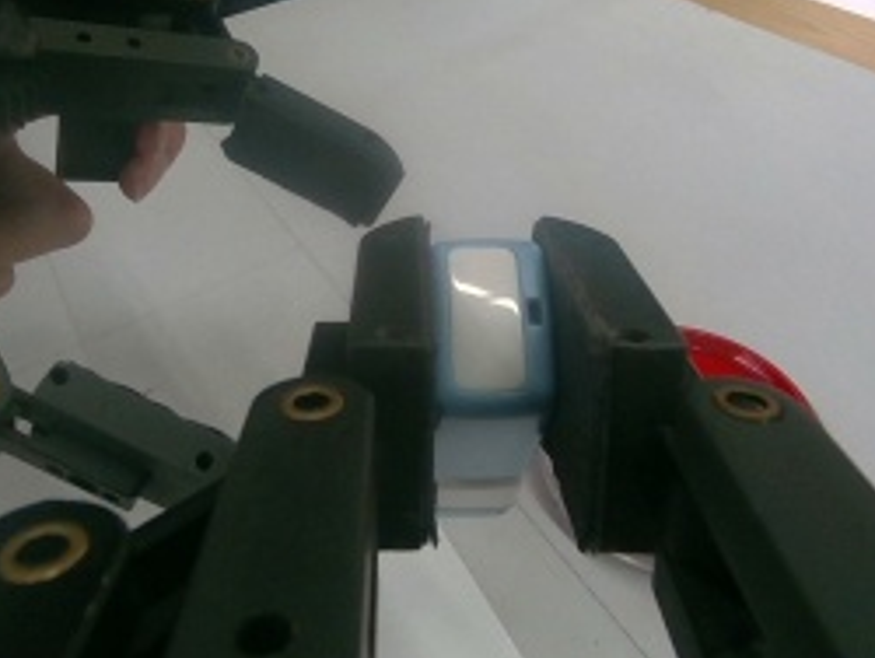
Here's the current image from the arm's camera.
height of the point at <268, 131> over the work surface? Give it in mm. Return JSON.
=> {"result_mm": 110}
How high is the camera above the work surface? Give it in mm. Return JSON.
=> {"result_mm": 201}
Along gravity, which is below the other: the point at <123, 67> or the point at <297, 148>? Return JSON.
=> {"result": "point at <297, 148>"}
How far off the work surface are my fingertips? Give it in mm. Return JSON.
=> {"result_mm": 123}
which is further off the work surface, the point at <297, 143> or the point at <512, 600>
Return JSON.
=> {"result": "point at <297, 143>"}
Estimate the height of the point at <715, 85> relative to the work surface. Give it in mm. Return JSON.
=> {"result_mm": 0}
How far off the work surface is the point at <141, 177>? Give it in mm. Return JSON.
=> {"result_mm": 95}
